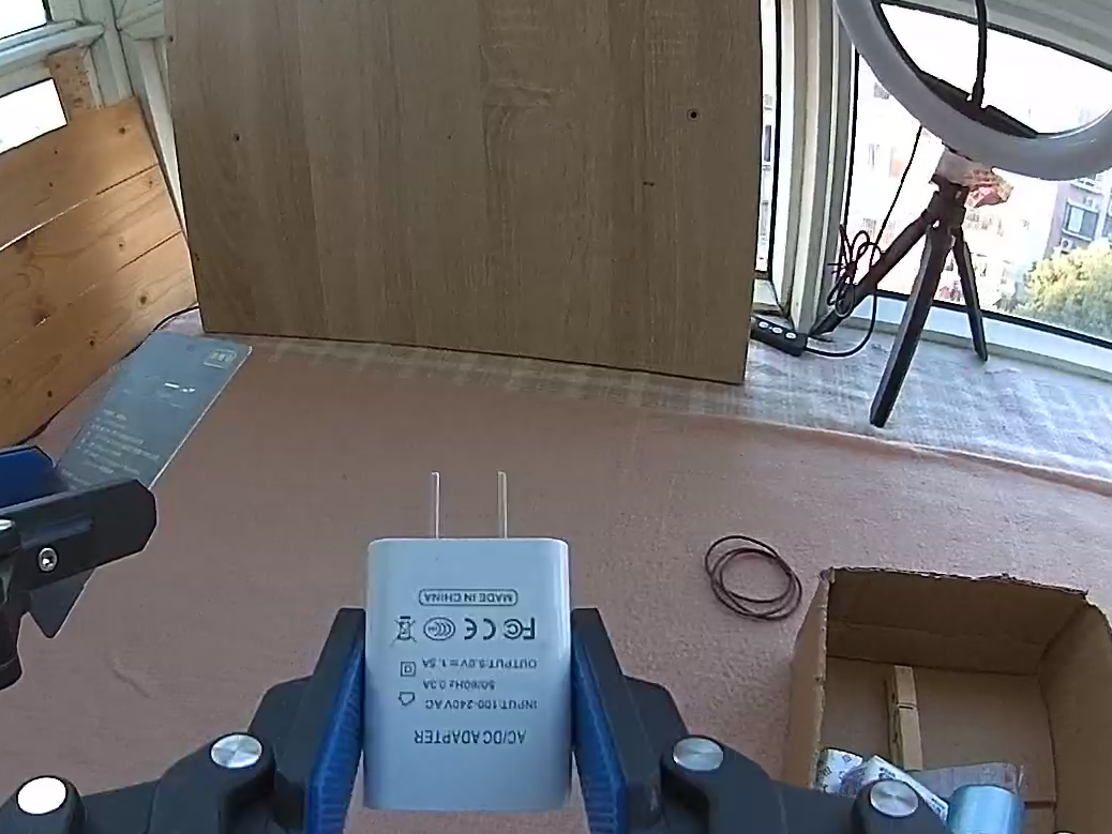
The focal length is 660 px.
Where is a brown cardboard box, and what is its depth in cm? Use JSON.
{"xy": [941, 625], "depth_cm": 25.7}
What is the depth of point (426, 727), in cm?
9.5
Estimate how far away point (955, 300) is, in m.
0.50
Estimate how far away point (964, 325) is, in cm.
49.7
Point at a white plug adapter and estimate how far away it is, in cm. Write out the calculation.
Pixel: (464, 727)
Endpoints: (365, 642), (569, 642)
Apparent span = 569 − 365 = 204 px
Real span ≈ 3.2 cm
Distance = focal length × real span / apparent span = 660 × 3.2 / 204 = 10.4 cm
